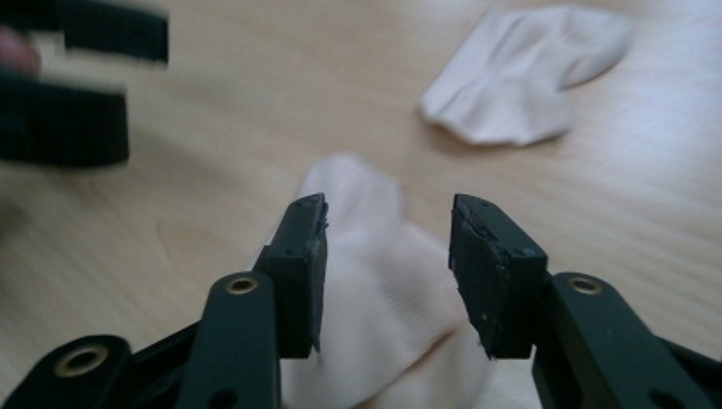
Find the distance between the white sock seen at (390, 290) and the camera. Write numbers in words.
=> fourteen centimetres
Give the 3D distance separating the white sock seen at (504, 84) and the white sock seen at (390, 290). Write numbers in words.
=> thirteen centimetres
